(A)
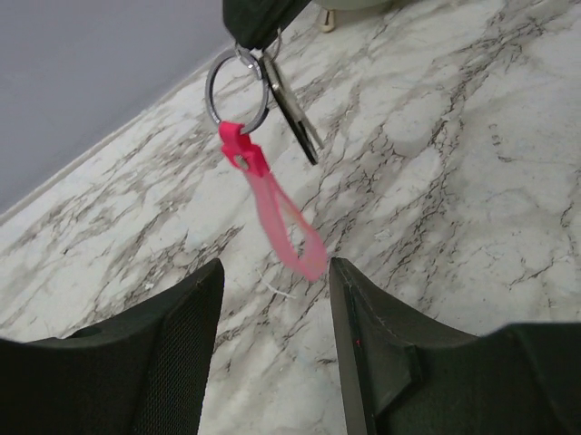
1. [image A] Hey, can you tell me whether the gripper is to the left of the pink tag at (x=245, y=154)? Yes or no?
no
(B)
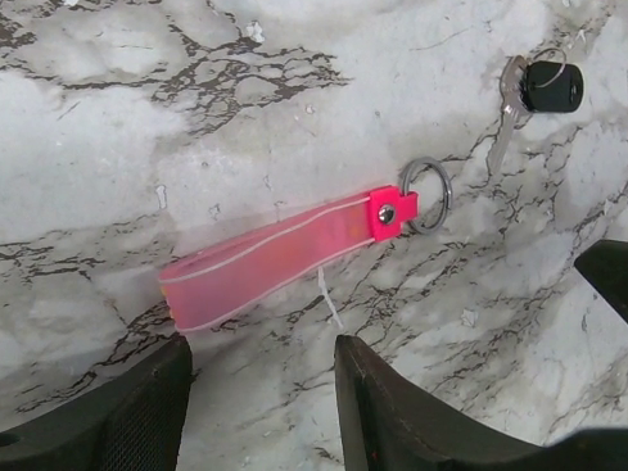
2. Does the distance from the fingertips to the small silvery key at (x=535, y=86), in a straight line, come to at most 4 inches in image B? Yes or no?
no
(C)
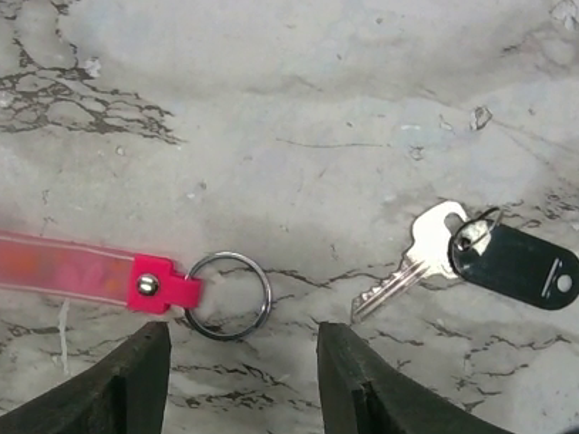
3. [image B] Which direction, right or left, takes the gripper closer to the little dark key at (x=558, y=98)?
right
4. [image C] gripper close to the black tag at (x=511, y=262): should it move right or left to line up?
right
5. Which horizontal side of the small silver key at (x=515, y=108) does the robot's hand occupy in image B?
left
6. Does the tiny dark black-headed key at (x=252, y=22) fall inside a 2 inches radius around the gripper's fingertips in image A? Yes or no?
no
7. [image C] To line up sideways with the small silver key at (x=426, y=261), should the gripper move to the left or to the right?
right
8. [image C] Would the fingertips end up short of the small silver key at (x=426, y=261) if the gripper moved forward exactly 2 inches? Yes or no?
no
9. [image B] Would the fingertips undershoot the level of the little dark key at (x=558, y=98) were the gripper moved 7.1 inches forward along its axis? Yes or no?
no
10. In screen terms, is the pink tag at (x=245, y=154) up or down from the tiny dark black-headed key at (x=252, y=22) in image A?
down
